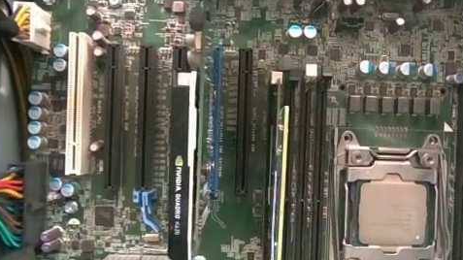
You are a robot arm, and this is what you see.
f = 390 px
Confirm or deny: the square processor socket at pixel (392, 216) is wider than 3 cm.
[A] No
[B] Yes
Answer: [B] Yes
